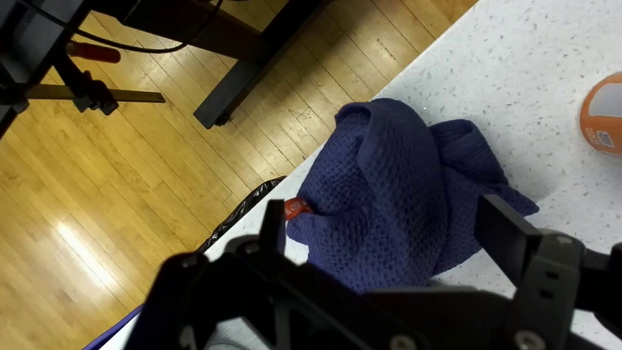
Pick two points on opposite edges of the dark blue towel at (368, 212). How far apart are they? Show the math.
Actual size ~ 14.1 cm
Opposite edges: (308, 259), (478, 130)
Apparent size = sqrt((478 - 308)**2 + (259 - 130)**2) = 213 px
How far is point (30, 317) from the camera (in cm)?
161.8
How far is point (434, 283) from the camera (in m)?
0.28
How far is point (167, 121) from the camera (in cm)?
127.6
